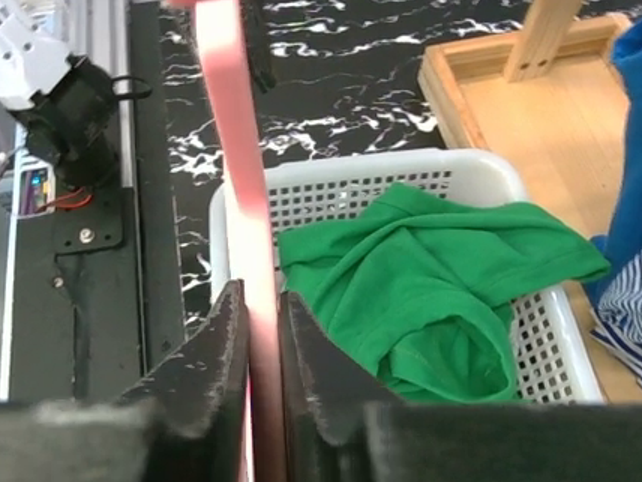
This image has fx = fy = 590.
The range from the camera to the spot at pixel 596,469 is 3.3 cm.
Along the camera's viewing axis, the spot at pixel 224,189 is 49.0 cm out.
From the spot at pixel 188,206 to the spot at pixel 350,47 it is 28.6 cm.
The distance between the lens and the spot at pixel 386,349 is 44.1 cm.
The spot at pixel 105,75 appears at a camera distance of 51.1 cm.
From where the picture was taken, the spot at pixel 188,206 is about 60.4 cm away.
